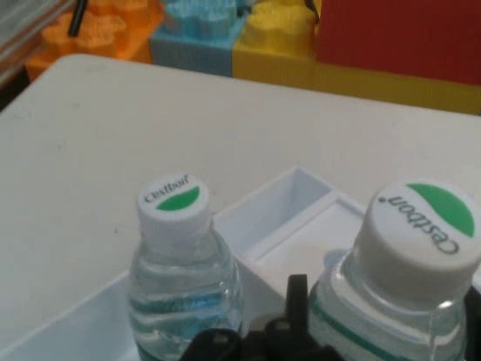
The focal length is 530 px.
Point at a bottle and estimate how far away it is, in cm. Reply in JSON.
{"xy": [185, 292], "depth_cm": 25.0}
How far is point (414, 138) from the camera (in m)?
0.61
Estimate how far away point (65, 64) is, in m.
0.68
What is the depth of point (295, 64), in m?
0.94
